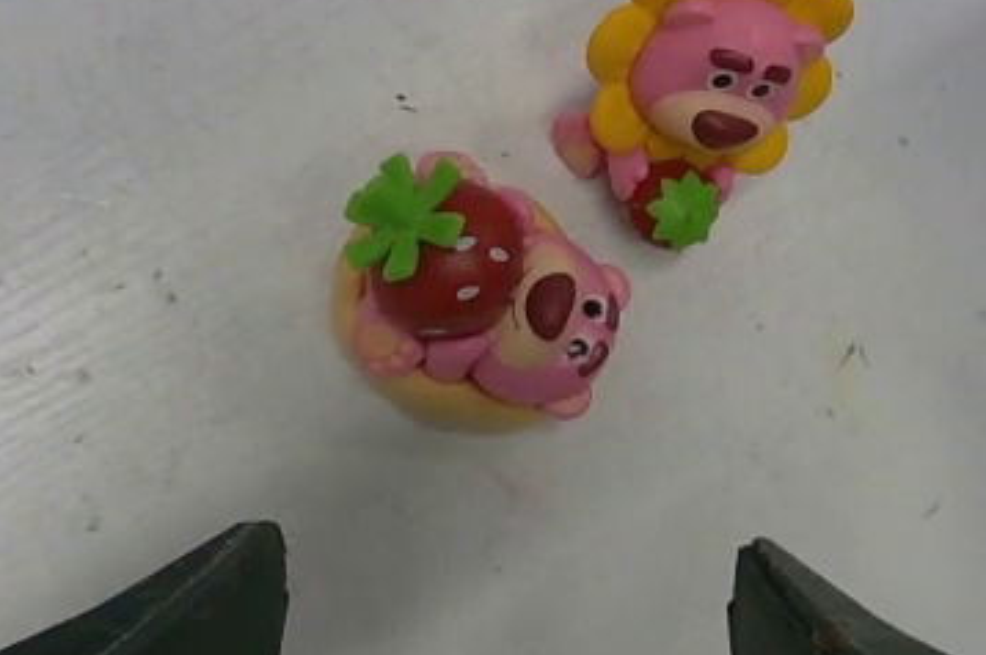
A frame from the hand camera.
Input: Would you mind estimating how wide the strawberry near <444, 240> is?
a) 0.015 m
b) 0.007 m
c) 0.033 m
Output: c
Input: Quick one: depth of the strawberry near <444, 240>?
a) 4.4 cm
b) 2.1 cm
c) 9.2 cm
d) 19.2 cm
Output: d
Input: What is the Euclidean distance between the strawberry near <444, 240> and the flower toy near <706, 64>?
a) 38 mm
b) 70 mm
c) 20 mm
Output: b
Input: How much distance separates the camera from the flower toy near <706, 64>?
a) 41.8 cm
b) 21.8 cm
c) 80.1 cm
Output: b
